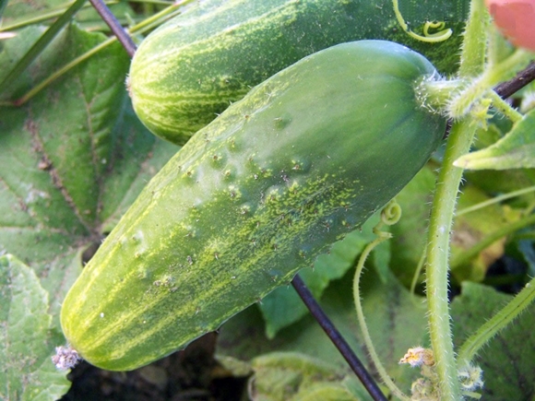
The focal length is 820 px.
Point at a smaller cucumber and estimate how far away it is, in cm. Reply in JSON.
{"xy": [255, 201], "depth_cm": 21.5}
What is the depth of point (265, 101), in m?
0.218
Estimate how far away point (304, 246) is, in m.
0.221
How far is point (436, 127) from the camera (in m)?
0.217
